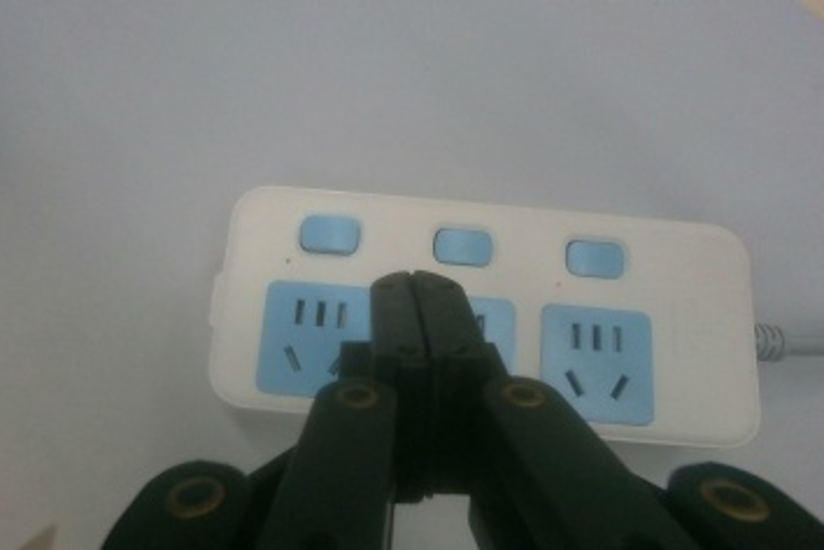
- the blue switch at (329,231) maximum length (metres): 0.02
